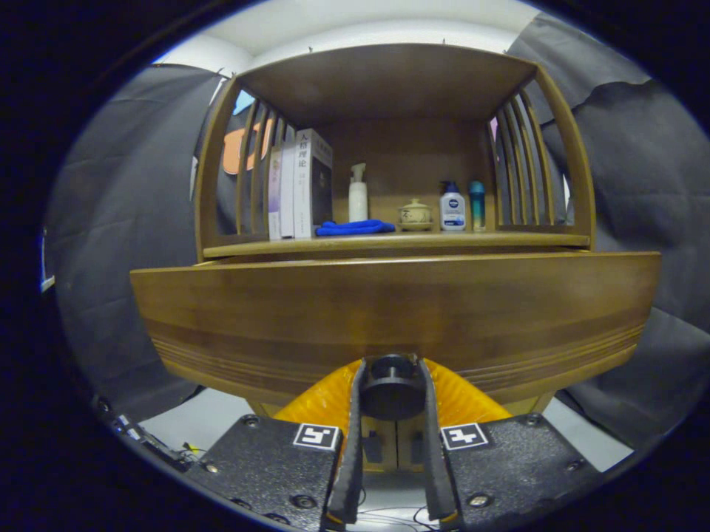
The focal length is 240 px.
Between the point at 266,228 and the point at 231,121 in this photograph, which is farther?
the point at 231,121

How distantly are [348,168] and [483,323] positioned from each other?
0.559 metres

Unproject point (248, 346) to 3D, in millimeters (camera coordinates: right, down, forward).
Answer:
(-83, 67, 157)

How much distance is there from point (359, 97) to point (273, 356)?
56.8 cm

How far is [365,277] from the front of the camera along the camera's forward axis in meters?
0.135

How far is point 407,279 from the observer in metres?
0.131

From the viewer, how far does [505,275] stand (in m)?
0.121

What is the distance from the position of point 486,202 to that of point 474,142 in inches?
7.73

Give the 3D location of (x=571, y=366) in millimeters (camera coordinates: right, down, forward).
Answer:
(174, 98, 116)

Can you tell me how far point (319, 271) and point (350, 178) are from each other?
1.597 ft

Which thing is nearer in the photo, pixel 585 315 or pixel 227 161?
pixel 585 315

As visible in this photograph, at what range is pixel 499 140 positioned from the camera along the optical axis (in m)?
0.411

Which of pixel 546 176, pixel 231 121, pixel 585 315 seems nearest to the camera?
pixel 585 315

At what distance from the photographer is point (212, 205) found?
0.969ft

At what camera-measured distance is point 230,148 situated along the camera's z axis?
34.73 inches

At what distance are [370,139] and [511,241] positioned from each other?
0.502 m

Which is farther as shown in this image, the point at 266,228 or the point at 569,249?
the point at 266,228

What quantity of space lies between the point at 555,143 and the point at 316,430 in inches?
44.56

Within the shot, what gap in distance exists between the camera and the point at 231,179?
37.16 inches

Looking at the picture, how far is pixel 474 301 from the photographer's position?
0.416ft

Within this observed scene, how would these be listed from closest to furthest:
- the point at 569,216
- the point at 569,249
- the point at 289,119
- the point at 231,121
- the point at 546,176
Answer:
the point at 569,249 → the point at 546,176 → the point at 289,119 → the point at 569,216 → the point at 231,121

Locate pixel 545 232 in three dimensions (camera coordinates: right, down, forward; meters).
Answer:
(0.309, -0.067, 0.296)

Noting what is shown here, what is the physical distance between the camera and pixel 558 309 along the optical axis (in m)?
0.117
